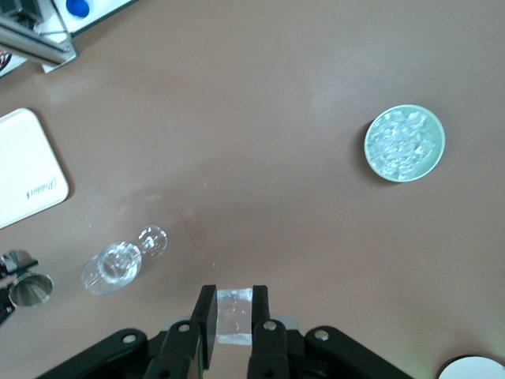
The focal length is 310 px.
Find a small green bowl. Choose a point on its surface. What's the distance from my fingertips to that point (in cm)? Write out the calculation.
Where the fingertips would meet: pixel (234, 302), depth ≈ 16.4 cm
Small green bowl: pixel (432, 125), depth ≈ 53.8 cm
Forward = object depth - fingertip depth = 53.8 - 16.4 = 37.4 cm
Right of the fingertips ≈ 32.6 cm
Down from the fingertips ≈ -17.5 cm
Total distance = √(forward² + right² + down²) = √(37.4² + 32.6² + (-17.5)²) = 52.6 cm
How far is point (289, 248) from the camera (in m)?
0.642
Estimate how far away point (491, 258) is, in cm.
59.4
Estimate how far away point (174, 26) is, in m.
0.605
